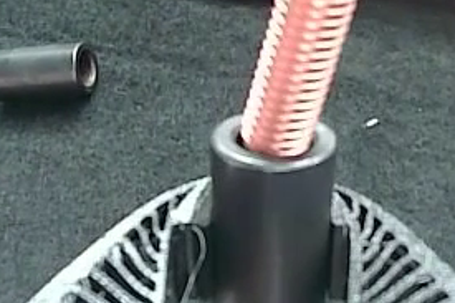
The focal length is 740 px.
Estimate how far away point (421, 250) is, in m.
0.111
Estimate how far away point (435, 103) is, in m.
0.236
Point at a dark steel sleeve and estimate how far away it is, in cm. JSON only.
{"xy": [268, 226], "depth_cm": 11.2}
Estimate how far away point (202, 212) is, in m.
0.122
